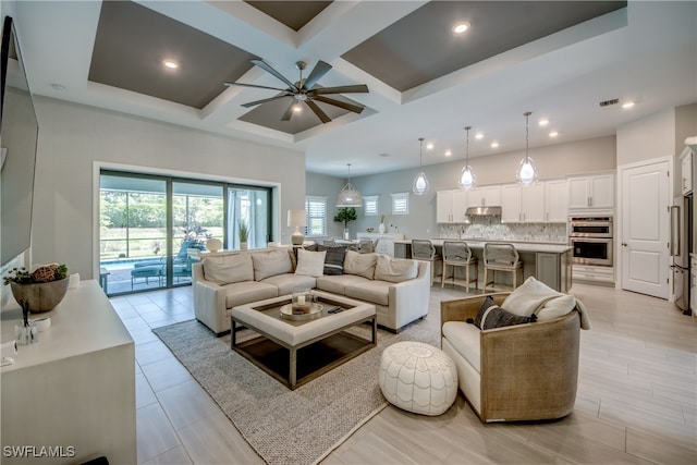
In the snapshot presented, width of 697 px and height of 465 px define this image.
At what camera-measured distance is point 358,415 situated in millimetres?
1972

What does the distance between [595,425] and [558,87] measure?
12.5 feet

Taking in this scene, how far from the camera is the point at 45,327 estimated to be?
149 cm

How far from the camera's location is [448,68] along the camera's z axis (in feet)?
11.4

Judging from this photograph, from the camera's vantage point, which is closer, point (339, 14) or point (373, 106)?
point (339, 14)

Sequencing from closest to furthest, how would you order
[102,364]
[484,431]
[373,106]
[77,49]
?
[102,364] < [484,431] < [77,49] < [373,106]

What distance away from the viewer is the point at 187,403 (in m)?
2.12

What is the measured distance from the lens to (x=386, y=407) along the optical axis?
206cm

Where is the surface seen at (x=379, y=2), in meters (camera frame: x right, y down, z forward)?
(0.24, -1.76, 2.21)

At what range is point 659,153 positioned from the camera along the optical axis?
4.72m

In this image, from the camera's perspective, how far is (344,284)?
3.93 meters

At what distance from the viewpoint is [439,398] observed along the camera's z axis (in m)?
1.93

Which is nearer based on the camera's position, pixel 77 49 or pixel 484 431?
pixel 484 431

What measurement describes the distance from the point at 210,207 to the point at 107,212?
166 centimetres

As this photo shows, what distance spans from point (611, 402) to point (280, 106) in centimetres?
519

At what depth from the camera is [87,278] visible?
14.0ft

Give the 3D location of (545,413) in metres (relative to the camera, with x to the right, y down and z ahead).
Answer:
(1.26, 1.16, 1.85)

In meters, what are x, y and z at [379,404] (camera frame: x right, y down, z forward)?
(0.22, 1.25, 2.09)

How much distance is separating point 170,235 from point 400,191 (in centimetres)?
656

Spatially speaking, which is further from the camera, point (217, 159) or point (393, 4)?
point (217, 159)

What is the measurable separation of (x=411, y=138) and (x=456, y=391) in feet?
16.3

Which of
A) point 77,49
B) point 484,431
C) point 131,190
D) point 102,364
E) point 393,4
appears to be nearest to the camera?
point 102,364

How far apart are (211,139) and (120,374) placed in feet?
16.7
